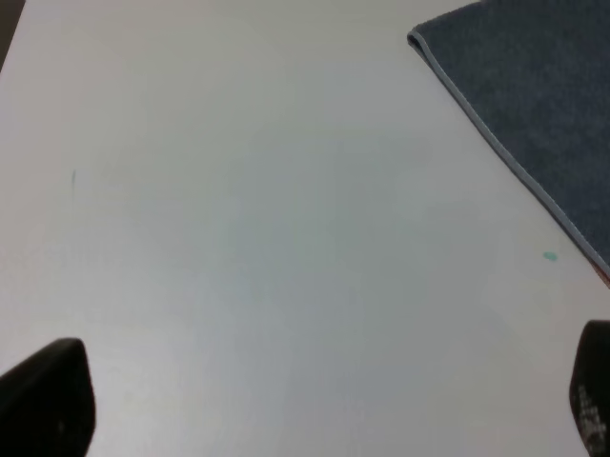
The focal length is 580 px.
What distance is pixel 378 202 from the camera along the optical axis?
0.436 metres

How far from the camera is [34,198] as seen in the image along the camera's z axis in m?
0.434

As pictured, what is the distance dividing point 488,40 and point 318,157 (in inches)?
7.42

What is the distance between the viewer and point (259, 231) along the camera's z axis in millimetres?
421

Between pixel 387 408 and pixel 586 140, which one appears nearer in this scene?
pixel 387 408

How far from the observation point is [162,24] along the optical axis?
538mm

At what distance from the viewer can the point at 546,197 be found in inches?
16.85

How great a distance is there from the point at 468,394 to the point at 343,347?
82 mm

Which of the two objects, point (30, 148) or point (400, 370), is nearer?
point (400, 370)

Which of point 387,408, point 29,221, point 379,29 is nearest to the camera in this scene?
point 387,408

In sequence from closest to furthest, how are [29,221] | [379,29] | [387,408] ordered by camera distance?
1. [387,408]
2. [29,221]
3. [379,29]

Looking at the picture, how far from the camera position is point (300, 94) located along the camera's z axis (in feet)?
1.618

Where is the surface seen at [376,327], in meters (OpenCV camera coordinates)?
(0.048, 0.067, 0.383)

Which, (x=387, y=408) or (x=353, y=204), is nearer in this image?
(x=387, y=408)

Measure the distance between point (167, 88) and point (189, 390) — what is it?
262 mm

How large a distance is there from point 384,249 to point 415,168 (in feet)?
0.256

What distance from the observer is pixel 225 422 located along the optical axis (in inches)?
13.79

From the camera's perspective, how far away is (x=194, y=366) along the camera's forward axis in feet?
1.208

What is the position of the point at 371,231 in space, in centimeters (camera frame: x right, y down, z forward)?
(4.9, 0.4, 42.2)

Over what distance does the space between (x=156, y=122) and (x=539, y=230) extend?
30.9cm

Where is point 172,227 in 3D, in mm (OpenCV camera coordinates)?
(-96, 0, 423)

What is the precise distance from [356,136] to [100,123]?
0.683 feet

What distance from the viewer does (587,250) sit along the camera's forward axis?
0.404 m
